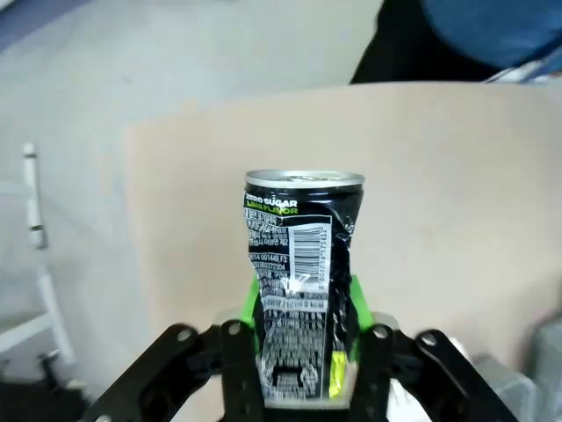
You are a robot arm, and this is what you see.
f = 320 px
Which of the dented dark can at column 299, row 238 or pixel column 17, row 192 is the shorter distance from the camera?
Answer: the dented dark can at column 299, row 238
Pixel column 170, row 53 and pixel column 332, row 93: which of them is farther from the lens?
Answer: pixel column 170, row 53
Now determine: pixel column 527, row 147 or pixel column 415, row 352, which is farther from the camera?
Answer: pixel column 527, row 147
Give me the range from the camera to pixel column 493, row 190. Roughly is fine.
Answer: 33 cm
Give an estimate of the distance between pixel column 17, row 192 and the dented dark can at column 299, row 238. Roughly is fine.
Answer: 168 cm
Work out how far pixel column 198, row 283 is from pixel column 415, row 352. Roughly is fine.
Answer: 27 cm
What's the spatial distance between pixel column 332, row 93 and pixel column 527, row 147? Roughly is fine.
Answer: 28 cm
